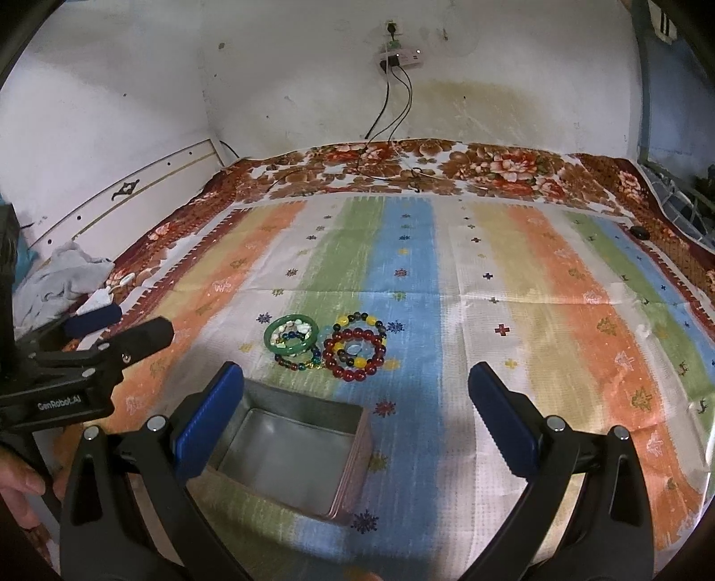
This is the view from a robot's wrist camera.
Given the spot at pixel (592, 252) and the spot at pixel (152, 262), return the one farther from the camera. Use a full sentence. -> Of the spot at pixel (592, 252) and the spot at pixel (152, 262), the camera is farther from the spot at pixel (152, 262).
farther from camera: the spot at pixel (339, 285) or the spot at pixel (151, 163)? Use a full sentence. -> Of the spot at pixel (339, 285) and the spot at pixel (151, 163), the more distant from the viewpoint is the spot at pixel (151, 163).
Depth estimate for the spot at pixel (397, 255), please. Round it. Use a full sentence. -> From the viewpoint of this photo, the spot at pixel (397, 255) is 19 inches away.
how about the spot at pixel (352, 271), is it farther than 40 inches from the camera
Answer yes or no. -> No
